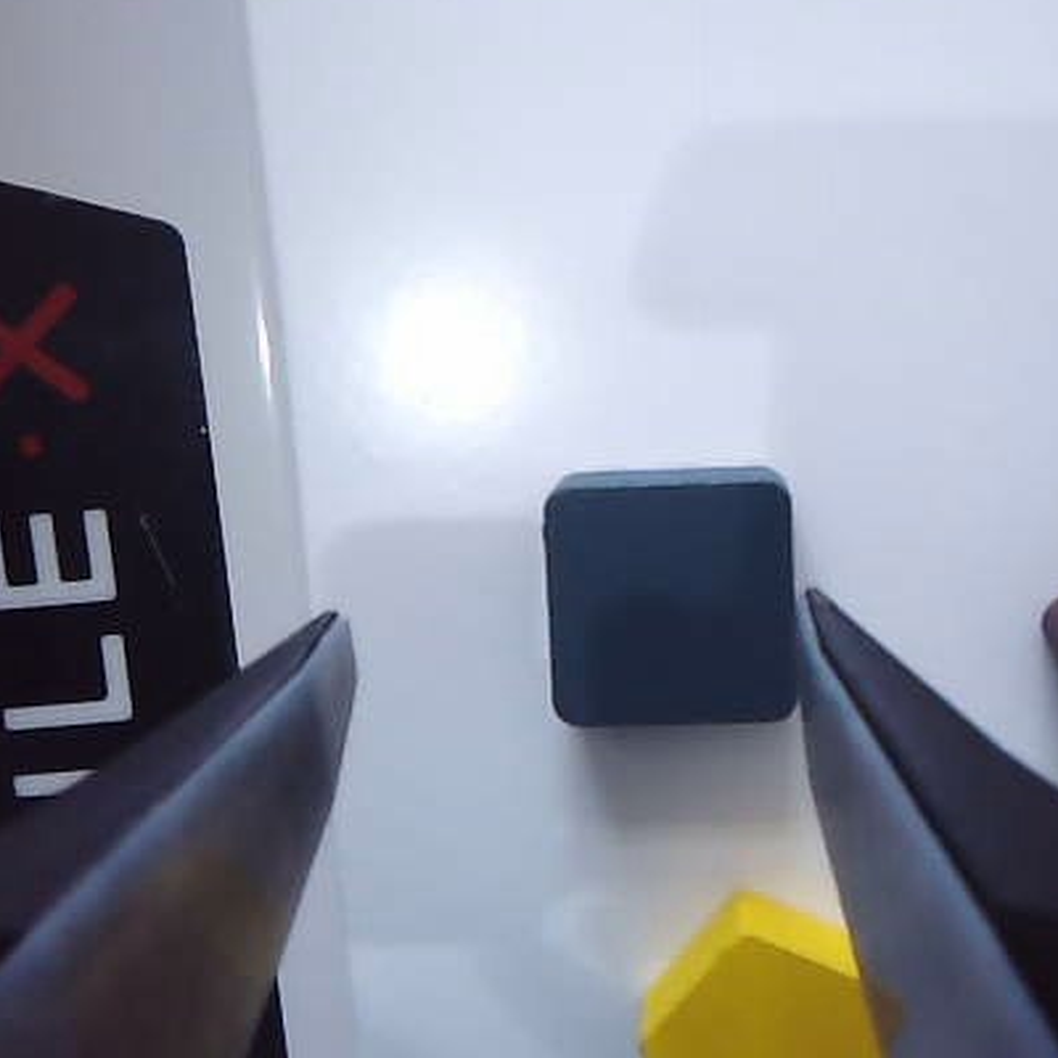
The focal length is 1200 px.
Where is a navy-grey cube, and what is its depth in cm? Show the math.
Pixel: (665, 559)
Edge pixels: (666, 472), (674, 724)
Size in the image = sqrt((674 - 666)**2 + (724 - 472)**2) = 252 px
Actual size ~ 3.2 cm
Depth = focal length * actual size / size in the image = 1200 * 3.2 / 252 = 15.2 cm
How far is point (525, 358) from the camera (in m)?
0.168
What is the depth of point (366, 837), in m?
0.175
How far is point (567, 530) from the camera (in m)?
0.153
